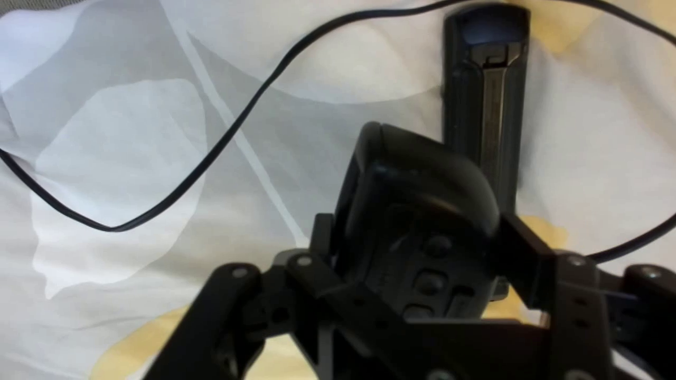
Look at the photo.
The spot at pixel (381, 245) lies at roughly 13.2 centimeters from the camera.
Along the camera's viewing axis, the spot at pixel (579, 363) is 7.2 centimeters out.
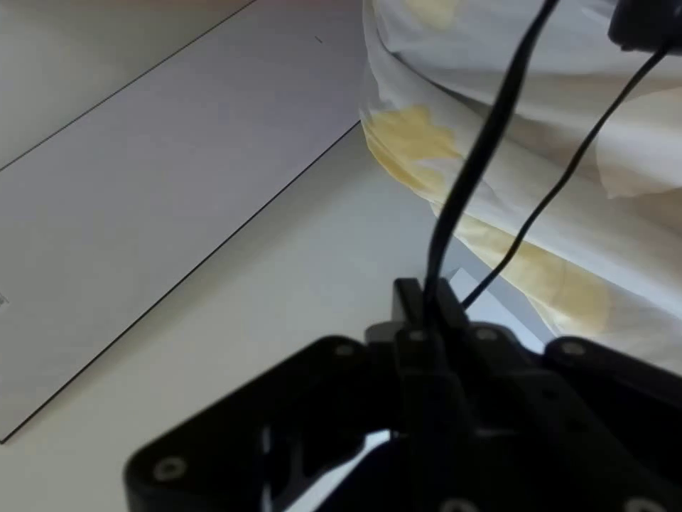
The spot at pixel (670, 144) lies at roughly 43.2 centimeters from the camera.
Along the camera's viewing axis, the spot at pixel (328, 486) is 14.3 centimeters out.
